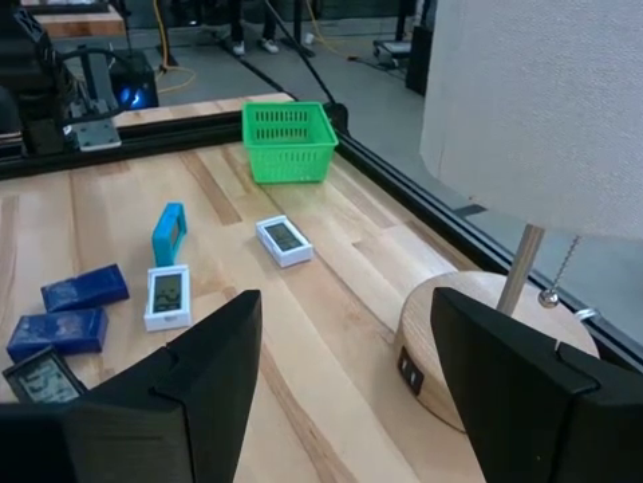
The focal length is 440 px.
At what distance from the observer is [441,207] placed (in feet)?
1.630

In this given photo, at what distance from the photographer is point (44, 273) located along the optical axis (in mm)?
398

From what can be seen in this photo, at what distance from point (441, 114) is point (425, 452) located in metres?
0.210

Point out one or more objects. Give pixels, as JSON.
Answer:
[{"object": "green basket", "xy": [290, 141]}]

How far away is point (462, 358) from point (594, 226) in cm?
12.4

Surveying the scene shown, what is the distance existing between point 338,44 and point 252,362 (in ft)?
16.378

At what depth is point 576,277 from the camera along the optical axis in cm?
179.9

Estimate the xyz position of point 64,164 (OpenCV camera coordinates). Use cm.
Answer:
(-32.9, -9.9, 54.9)

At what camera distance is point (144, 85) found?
205.4 cm

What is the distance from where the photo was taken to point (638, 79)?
149 mm

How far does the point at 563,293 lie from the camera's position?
1.284ft

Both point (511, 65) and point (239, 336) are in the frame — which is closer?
point (239, 336)

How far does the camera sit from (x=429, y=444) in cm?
28.5

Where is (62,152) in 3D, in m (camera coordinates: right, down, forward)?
(-0.331, -0.114, 0.546)

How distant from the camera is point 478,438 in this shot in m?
0.084

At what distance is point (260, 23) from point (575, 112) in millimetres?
4987

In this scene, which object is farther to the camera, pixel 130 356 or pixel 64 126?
pixel 64 126

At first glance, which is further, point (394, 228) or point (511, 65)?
point (394, 228)
